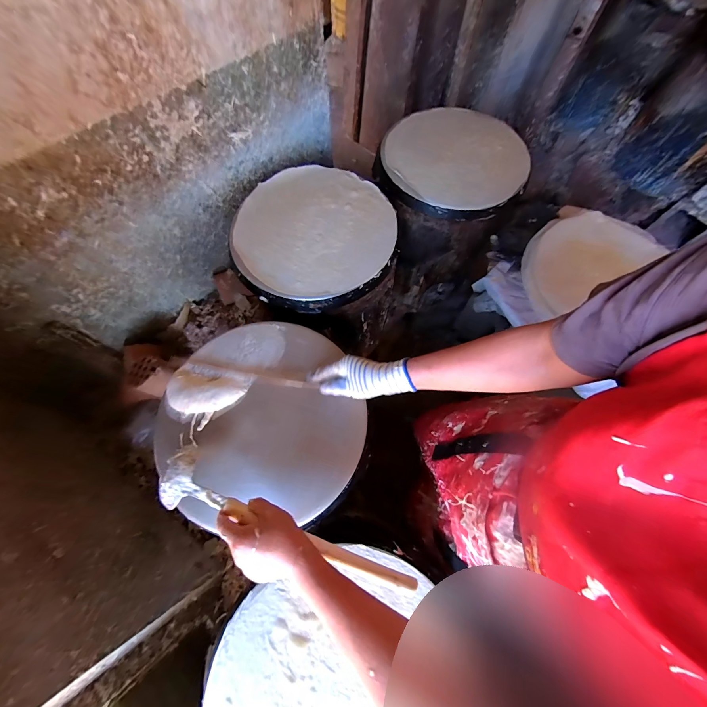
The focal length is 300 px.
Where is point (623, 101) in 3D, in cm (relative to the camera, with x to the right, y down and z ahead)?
(126.5, -117.8, 140.1)

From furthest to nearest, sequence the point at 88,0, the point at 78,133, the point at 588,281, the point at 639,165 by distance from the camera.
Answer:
the point at 639,165 > the point at 588,281 > the point at 78,133 > the point at 88,0

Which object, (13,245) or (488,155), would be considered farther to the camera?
(488,155)

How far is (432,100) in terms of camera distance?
147.2 centimetres

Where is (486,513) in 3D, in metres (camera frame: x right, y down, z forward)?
(0.173, 0.209, 0.391)

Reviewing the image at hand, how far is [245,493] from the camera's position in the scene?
49.1 cm

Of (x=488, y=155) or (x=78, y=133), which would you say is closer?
(x=78, y=133)

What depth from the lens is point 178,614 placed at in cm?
77.3

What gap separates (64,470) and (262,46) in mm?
1058

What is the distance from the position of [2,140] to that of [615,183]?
206.4 cm

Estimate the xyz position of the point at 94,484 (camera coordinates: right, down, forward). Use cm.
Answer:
(-65.9, 33.2, 76.0)

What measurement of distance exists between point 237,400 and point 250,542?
244 mm

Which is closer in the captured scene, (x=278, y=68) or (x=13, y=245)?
(x=13, y=245)

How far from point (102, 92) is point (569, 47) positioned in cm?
159.7

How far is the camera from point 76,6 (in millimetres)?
436

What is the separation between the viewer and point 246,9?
0.57m

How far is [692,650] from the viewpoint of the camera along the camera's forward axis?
0.461ft

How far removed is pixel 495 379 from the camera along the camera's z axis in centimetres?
38.6

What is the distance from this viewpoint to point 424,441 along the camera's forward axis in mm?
663

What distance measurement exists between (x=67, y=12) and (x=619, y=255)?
117.5 cm

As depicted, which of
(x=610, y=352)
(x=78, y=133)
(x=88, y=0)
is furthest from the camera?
(x=78, y=133)

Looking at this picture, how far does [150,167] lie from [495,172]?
2.668 feet

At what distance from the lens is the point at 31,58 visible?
443 mm
